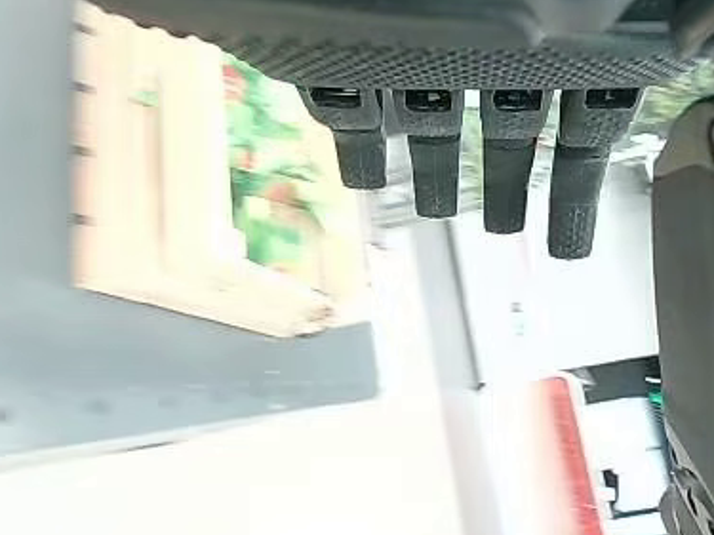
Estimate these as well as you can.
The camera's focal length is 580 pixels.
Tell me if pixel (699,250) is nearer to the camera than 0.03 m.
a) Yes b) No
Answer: b) No
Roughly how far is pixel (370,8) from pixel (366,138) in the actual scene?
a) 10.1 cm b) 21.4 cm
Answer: a) 10.1 cm
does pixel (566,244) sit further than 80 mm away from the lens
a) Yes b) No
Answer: a) Yes
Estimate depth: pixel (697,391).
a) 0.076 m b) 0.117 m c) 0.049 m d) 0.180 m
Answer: a) 0.076 m
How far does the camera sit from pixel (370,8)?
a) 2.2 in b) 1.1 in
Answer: a) 2.2 in
